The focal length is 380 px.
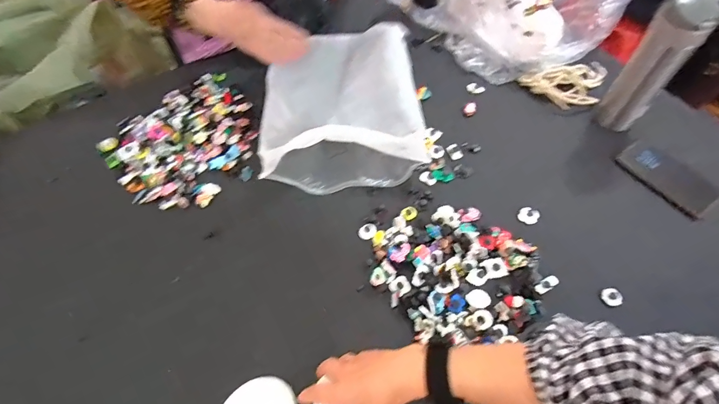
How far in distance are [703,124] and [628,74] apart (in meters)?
0.171

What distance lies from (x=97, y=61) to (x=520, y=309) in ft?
3.937

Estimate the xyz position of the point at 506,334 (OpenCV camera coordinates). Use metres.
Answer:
(0.202, 0.182, 0.517)

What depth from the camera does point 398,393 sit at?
33.9 cm

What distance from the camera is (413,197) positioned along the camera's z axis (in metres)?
0.642

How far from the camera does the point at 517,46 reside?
71.9 centimetres

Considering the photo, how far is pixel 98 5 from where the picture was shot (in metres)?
0.974

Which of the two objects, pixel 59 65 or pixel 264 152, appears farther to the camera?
pixel 59 65

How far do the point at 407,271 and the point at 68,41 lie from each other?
1082 millimetres

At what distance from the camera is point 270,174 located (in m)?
0.615

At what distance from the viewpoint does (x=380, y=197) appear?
657mm

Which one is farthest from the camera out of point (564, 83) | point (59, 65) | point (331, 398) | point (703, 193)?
point (59, 65)

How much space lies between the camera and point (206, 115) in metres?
0.732

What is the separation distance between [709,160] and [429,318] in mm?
561

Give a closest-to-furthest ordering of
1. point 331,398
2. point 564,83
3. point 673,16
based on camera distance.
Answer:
point 331,398, point 673,16, point 564,83

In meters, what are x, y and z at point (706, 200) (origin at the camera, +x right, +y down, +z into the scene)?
(0.565, -0.003, 0.614)

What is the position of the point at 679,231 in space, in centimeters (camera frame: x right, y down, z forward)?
(51.3, 4.8, 60.6)

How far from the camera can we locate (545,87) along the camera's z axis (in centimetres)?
70.7

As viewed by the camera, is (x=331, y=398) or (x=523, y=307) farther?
(x=523, y=307)

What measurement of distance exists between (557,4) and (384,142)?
521 millimetres

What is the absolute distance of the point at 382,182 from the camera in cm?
64.4

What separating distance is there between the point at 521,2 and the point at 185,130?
2.238 feet

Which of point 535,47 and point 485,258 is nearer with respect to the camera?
point 485,258
